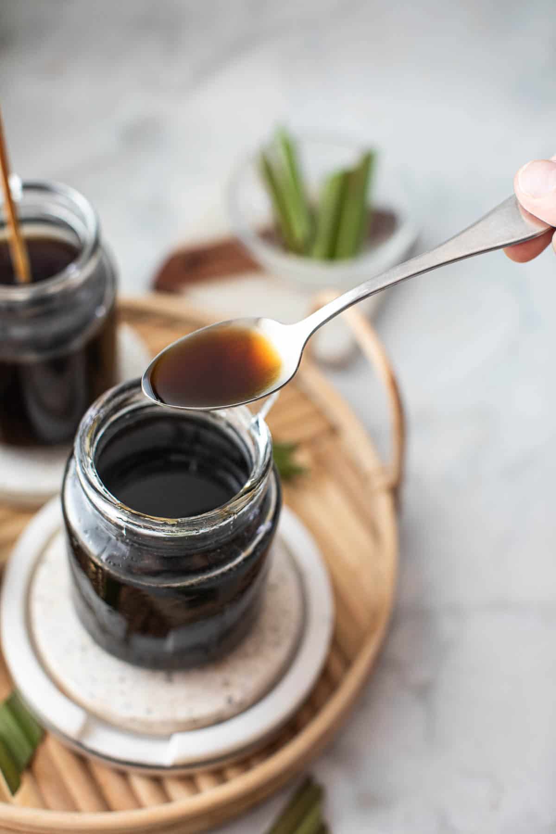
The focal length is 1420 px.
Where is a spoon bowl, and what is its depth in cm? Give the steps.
Pixel: (225, 363)
Opposite edges: (142, 385), (303, 344)
Size in pixels = √((303 − 142)² + (385 − 344)²) = 166 px
True size ≈ 5.6 cm
Depth = focal length × true size / size in pixels = 1420 × 5.6 / 166 = 47.9 cm
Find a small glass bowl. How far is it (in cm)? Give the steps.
Pixel: (314, 175)
Opposite edges: (228, 202), (416, 232)
Size in pixels = √((416 − 228)² + (232 − 202)²) = 190 px
True size ≈ 10.1 cm
Depth = focal length × true size / size in pixels = 1420 × 10.1 / 190 = 75.5 cm
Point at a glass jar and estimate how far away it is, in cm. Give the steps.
Pixel: (172, 555)
Opposite edges: (136, 380), (169, 668)
Size in pixels = √((169 − 136)² + (668 − 380)²) = 290 px
True size ≈ 9.6 cm
Depth = focal length × true size / size in pixels = 1420 × 9.6 / 290 = 47.0 cm
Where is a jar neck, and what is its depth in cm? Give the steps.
Pixel: (170, 529)
Opposite edges: (75, 442), (263, 497)
Size in pixels = √((263 − 75)² + (497 − 442)²) = 196 px
True size ≈ 6.2 cm
Depth = focal length × true size / size in pixels = 1420 × 6.2 / 196 = 44.9 cm
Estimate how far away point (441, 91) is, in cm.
85.4
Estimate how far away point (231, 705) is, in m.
0.509
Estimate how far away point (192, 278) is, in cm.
71.2
